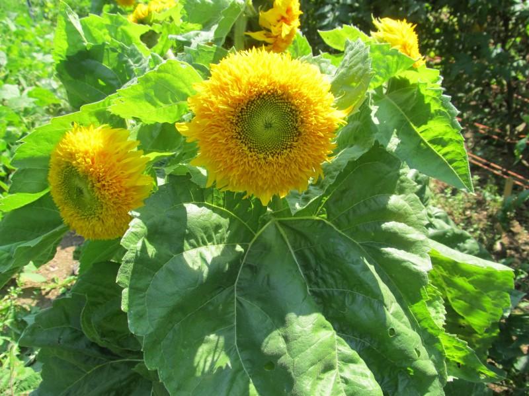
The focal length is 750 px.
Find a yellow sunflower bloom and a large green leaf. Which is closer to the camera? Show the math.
Yellow sunflower bloom: pixel (262, 123), depth ≈ 60.7 cm
Large green leaf: pixel (422, 130), depth ≈ 70.5 cm
Comparison: 60.7 < 70.5
Closer to the camera: yellow sunflower bloom
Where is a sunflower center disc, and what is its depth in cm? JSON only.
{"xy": [268, 124], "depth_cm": 60.4}
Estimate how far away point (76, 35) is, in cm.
78.3
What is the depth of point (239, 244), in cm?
68.3
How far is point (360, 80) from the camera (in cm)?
63.3
